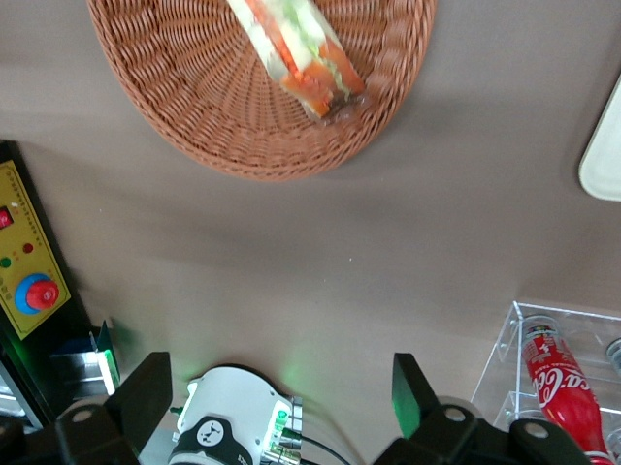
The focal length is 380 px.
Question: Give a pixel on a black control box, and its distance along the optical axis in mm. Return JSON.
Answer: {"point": [30, 281], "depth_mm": 517}

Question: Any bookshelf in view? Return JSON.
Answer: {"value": false}

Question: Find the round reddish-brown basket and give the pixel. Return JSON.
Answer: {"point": [194, 87]}

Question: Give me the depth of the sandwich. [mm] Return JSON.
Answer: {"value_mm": 252}

